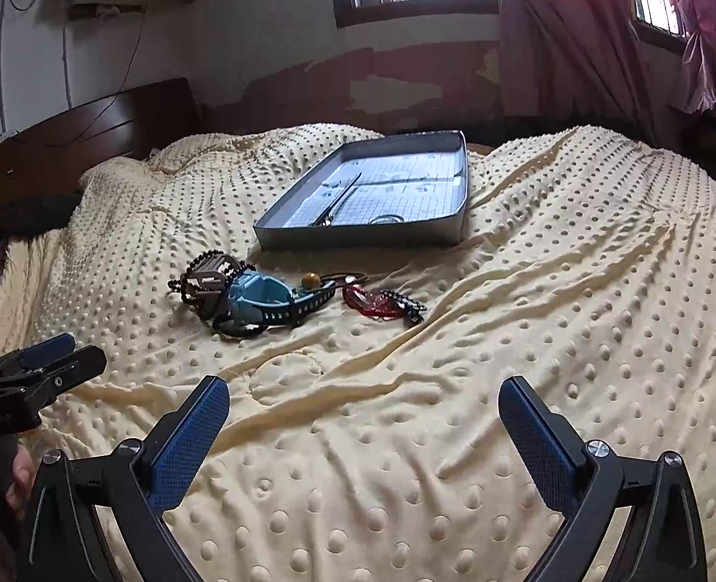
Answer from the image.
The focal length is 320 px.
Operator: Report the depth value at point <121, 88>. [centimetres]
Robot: Approximately 92.3 cm
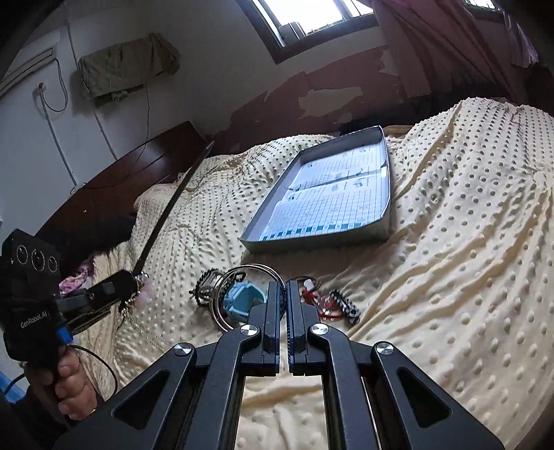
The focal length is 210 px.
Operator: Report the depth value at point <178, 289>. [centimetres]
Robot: Approximately 34.2 cm
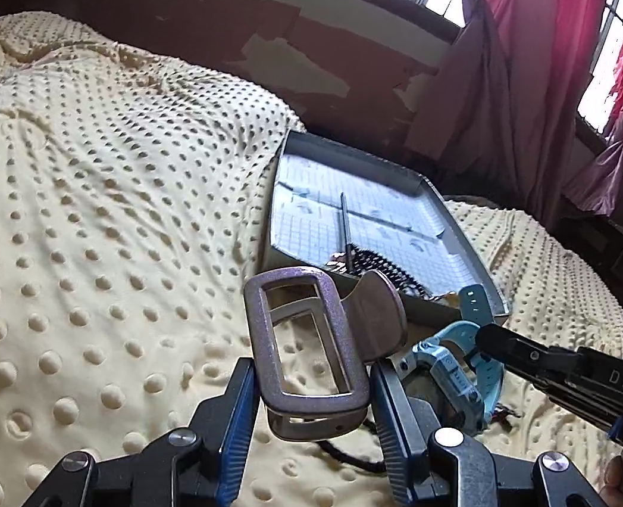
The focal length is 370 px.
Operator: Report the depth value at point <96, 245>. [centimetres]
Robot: Approximately 18.8 cm
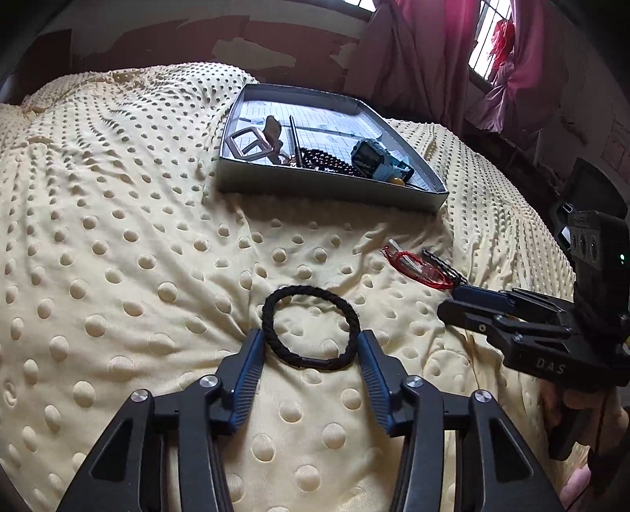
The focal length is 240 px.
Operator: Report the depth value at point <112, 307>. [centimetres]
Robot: Approximately 7.9 cm
